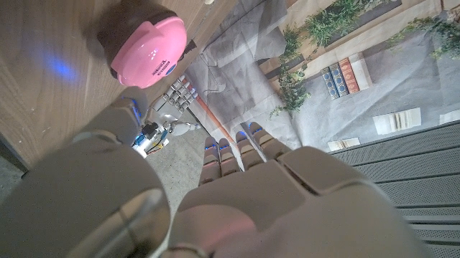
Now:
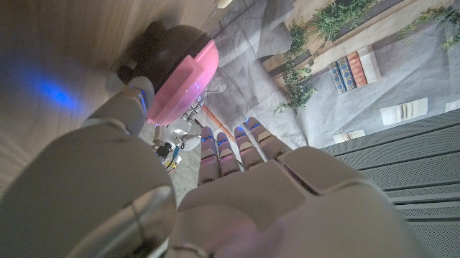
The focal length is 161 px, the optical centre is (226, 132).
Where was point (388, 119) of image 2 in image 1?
[382, 128]
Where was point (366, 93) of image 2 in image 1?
[359, 100]
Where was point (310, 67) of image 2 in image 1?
[303, 71]
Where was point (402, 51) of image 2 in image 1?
[392, 60]
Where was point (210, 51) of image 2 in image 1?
[173, 24]
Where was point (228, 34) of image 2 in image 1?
[228, 37]
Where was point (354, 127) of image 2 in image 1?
[349, 134]
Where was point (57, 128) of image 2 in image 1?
[44, 72]
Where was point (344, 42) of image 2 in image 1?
[335, 48]
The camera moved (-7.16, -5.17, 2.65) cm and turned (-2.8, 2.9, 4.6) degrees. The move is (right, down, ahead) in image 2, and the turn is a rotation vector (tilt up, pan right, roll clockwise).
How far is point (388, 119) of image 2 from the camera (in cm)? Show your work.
Match in image 1: (382, 128)
Lens distortion: small
With the camera's turn undone = (382, 128) rotated by (2.8, -2.9, -4.6) degrees = (366, 109)
Disparity in x = 366 - 388 = -22 px
Pixels from centre = 366 - 226 = 140 px
Depth = (focal length * move right - pixels from centre * move ahead) / disparity = (161 * (-7.16) - 140 * 2.65) / (-22) = (-1152.76 - 371) / (-22) = -1523.76 / (-22) = 69.3 cm
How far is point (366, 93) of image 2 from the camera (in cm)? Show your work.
Match in image 1: (359, 100)
Lens distortion: small
With the camera's turn undone = (359, 100) rotated by (2.8, -2.9, -4.6) degrees = (344, 83)
Disparity in x = 344 - 366 = -22 px
Pixels from centre = 344 - 226 = 118 px
Depth = (focal length * move right - pixels from centre * move ahead) / disparity = (161 * (-7.16) - 118 * 2.65) / (-22) = (-1152.76 - 312.7) / (-22) = -1465.46 / (-22) = 66.6 cm
